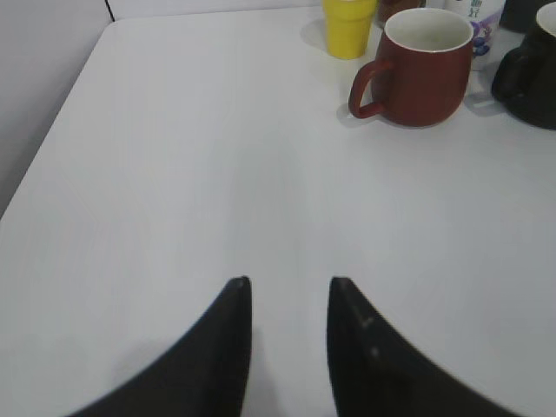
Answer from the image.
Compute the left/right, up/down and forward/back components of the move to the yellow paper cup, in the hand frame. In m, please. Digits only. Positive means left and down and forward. (-0.07, -0.09, 0.41)
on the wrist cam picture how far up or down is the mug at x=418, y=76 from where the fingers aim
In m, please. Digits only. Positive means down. -0.04
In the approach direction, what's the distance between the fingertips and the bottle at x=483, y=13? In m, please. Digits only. 0.37
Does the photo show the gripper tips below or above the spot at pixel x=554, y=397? above
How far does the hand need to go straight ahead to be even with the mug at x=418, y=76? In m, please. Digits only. 0.29
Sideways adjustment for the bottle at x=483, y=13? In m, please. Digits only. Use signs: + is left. -0.20
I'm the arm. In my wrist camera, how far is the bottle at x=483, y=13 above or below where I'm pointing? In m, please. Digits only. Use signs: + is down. -0.09
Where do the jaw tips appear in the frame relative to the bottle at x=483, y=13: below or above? below
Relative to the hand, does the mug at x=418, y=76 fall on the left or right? right
